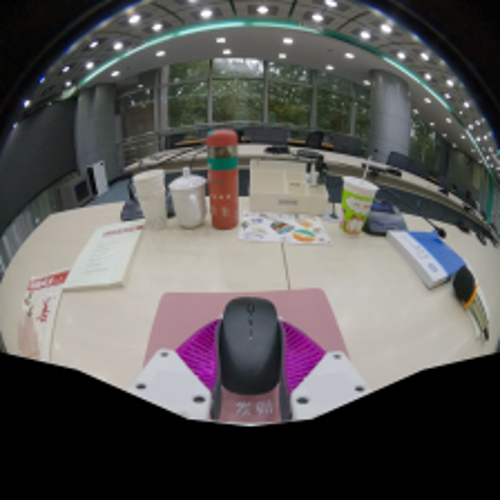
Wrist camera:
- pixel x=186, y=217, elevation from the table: 33 mm
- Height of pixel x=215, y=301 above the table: 0 mm
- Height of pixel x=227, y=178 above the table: 121 mm
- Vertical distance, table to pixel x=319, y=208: 24 mm
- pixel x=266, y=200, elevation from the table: 36 mm
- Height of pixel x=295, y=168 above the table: 106 mm
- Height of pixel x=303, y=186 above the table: 68 mm
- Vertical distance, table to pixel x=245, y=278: 0 mm
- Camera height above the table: 232 mm
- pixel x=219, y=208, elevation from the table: 55 mm
